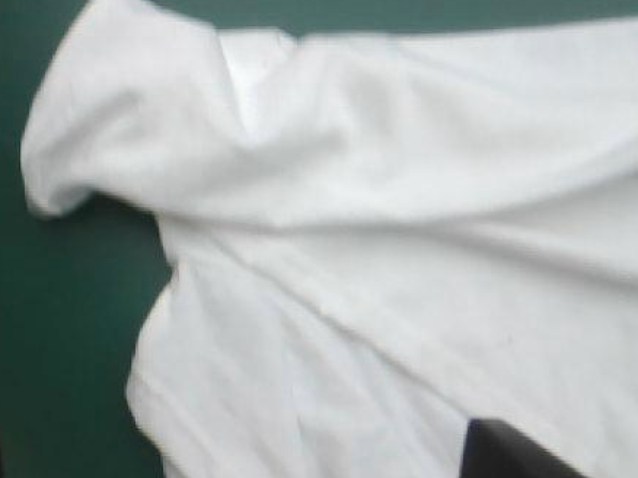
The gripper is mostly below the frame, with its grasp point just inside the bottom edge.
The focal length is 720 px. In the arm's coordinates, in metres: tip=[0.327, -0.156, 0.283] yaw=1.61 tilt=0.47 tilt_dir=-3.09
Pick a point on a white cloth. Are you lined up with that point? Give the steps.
White cloth: at (427, 232)
Going straight down, the gripper lands at: (237, 401)
Gap right in the picture ≈ 0.088 m
Gap up in the picture ≈ 0.074 m
Picture right, in the arm's axes = (cos(yaw), sin(yaw)) = (cos(1.61), sin(1.61)) = (-0.039, 0.999)
Picture up, in the arm's axes = (-sin(yaw), cos(yaw)) = (-0.999, -0.039)
Move = gap right × picture right + gap up × picture up = 0.088 × (-0.039, 0.999) + 0.074 × (-0.999, -0.039) = (-0.077, 0.085) m
Goal = tip + move = (0.327, -0.156) + (-0.077, 0.085) = (0.250, -0.071) m
Length of the move = √((-0.077)² + 0.085²) = 0.115 m
Lined up (within 0.02 m)? 0.115 ≥ 0.02, so no
